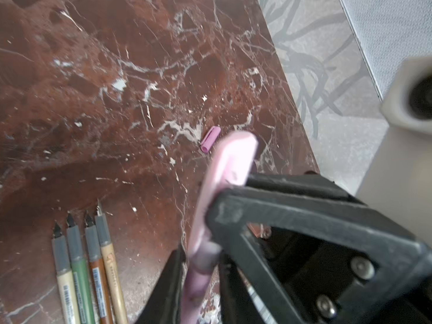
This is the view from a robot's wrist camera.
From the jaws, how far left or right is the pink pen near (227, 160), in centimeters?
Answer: right: 1.1cm
